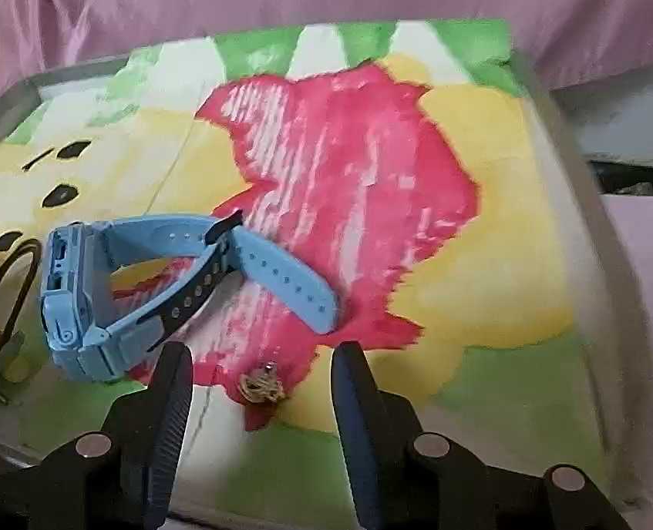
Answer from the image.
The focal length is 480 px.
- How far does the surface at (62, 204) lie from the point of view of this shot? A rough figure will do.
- 22 centimeters
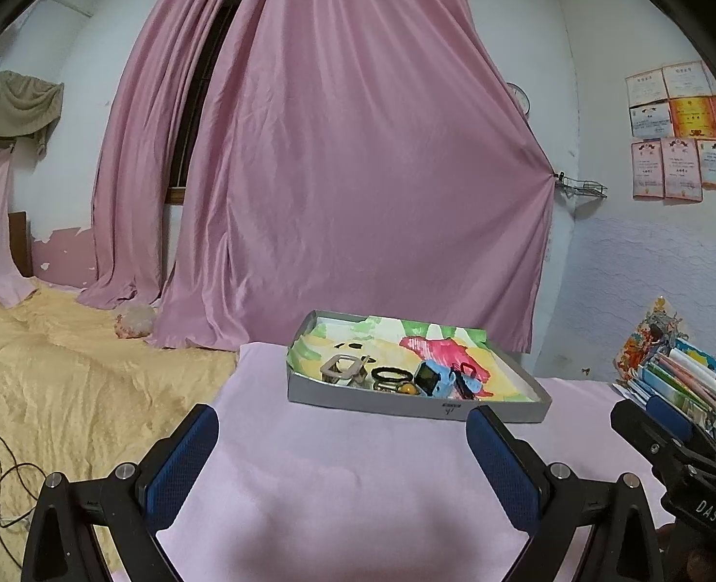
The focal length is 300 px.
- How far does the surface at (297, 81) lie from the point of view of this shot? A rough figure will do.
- 96 centimeters
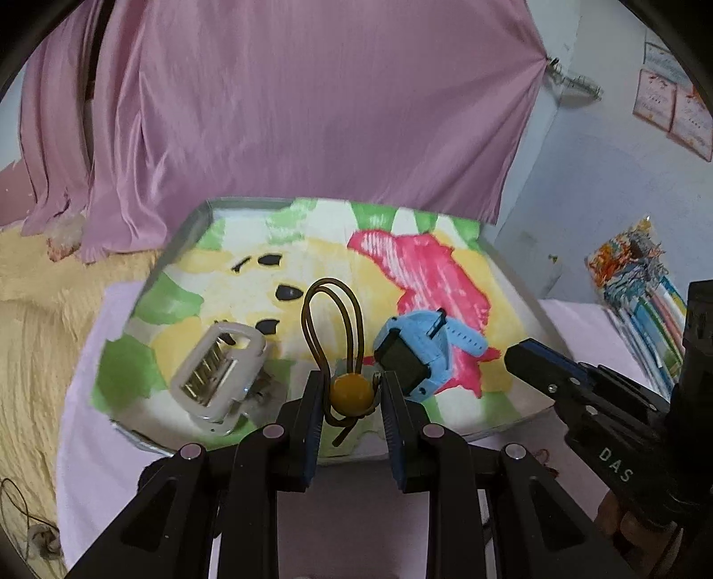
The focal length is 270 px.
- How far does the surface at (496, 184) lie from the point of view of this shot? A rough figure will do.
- 96 centimeters
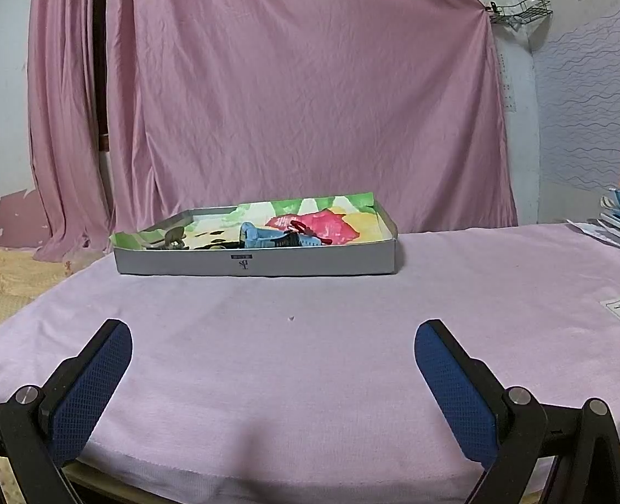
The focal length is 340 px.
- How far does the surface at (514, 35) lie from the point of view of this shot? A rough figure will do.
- 102 centimeters
